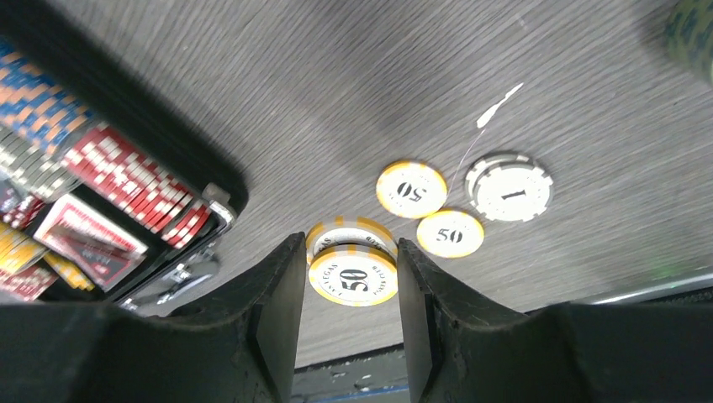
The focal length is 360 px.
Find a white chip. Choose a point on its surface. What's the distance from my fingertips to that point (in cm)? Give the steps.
Where the fingertips would meet: pixel (351, 243), depth ~ 14.9 cm
White chip: pixel (412, 192), depth ~ 20.8 cm
Forward = object depth - fingertip depth = 20.8 - 14.9 = 5.9 cm
Right of the fingertips ~ 3.4 cm
Down from the fingertips ~ -2.3 cm
Total distance = sqrt(forward**2 + right**2 + down**2) = sqrt(5.9**2 + 3.4**2 + (-2.3)**2) = 7.2 cm
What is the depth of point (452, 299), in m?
0.08
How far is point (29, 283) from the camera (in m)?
0.32
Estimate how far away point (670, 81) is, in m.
0.15
